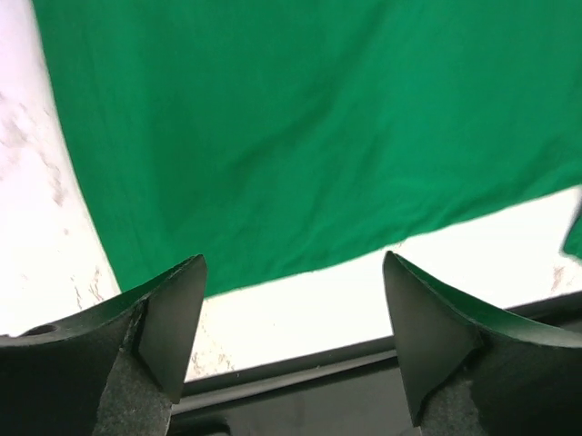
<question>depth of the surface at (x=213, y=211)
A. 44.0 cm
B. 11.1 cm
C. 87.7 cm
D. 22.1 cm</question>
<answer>D. 22.1 cm</answer>
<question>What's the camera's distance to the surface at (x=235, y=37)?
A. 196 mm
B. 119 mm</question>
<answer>A. 196 mm</answer>
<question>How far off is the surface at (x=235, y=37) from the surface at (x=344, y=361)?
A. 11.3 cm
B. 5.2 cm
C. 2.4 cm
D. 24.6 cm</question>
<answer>D. 24.6 cm</answer>
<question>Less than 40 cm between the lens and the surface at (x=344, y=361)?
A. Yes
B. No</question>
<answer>A. Yes</answer>
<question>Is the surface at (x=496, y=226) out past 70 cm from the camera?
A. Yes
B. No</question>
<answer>B. No</answer>
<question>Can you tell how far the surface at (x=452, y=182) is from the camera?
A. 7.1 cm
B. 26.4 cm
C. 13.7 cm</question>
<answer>B. 26.4 cm</answer>
